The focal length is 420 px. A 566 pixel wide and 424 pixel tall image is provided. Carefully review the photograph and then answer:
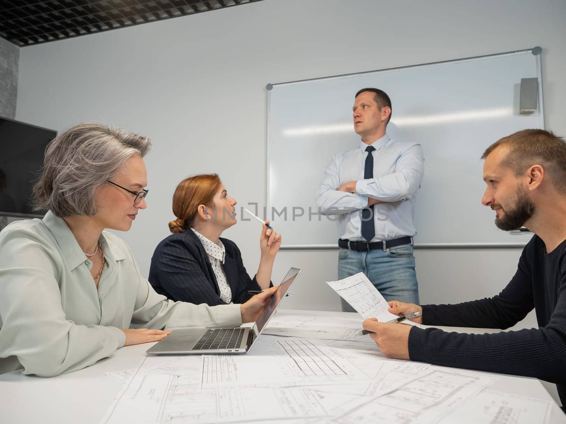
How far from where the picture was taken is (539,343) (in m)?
0.81

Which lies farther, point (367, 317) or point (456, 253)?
point (456, 253)

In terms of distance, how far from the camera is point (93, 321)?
112 cm

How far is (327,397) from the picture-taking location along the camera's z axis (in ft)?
2.26

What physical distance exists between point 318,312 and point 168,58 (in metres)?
2.78

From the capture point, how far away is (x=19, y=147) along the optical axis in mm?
3450

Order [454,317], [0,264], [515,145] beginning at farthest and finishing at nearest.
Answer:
[454,317] > [515,145] > [0,264]

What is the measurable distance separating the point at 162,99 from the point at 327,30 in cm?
150

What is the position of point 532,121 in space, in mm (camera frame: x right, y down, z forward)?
(1533, -555, 2512)

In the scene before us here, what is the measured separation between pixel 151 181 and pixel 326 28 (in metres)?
1.87

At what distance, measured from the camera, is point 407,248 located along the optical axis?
238 centimetres

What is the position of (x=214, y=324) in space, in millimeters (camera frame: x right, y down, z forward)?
(-220, 362, 1344)

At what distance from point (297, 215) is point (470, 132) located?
1298mm

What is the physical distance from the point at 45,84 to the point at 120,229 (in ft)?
11.6

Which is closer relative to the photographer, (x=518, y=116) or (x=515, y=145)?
(x=515, y=145)

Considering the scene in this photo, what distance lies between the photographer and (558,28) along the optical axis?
2.52 meters

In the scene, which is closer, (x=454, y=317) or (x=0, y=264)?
(x=0, y=264)

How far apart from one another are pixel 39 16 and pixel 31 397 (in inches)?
151

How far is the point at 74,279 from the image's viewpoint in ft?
3.52

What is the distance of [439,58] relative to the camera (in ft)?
9.10

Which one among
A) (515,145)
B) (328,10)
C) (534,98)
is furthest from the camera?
(328,10)

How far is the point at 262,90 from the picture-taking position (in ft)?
10.7

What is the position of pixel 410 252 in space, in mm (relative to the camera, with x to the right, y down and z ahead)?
(739, 235, 2387)
